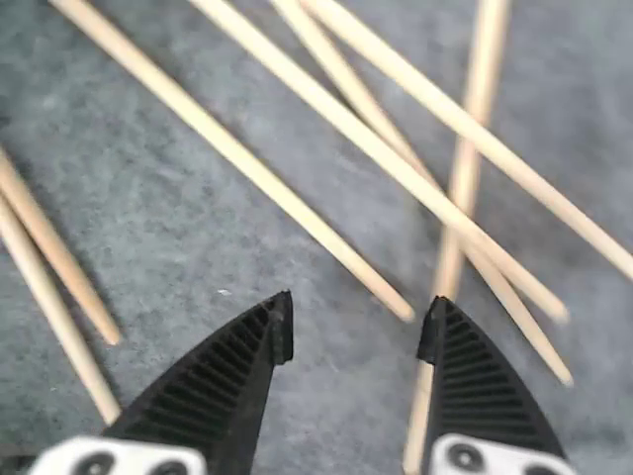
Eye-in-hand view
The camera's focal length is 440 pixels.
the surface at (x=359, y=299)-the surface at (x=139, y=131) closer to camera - the surface at (x=139, y=131)
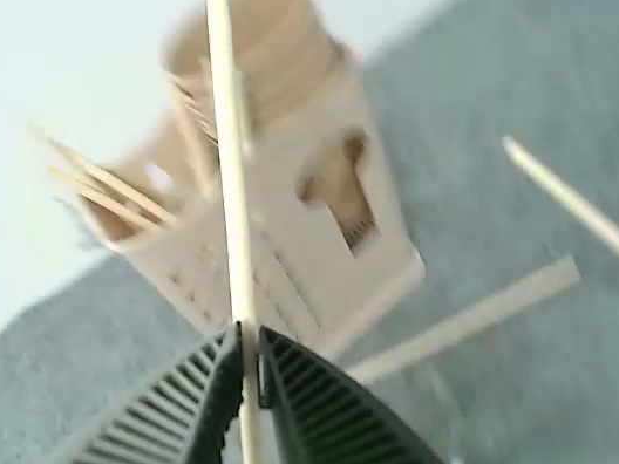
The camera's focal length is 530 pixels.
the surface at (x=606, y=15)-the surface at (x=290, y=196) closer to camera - the surface at (x=290, y=196)
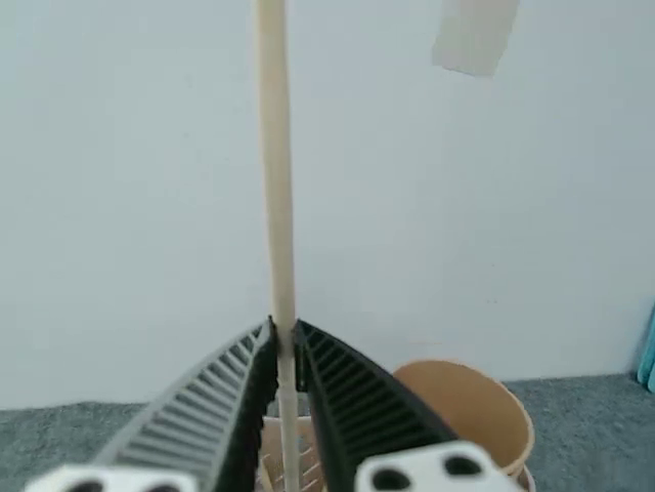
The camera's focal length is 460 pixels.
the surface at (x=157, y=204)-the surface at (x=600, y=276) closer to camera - the surface at (x=157, y=204)
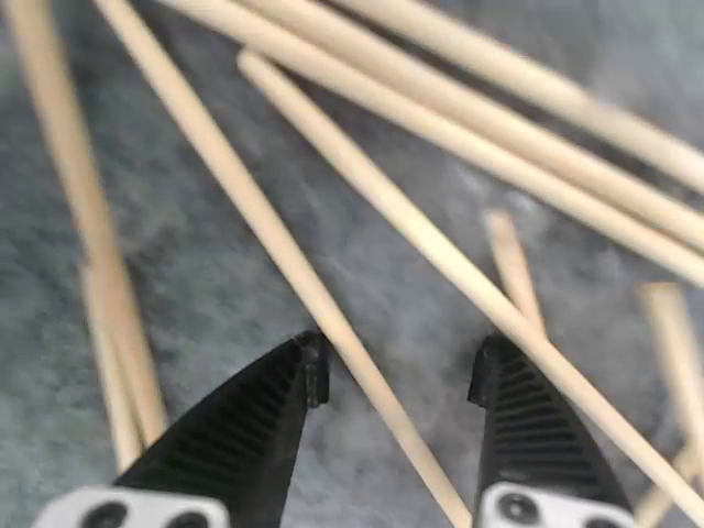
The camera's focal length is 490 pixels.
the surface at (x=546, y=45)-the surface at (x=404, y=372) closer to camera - the surface at (x=546, y=45)
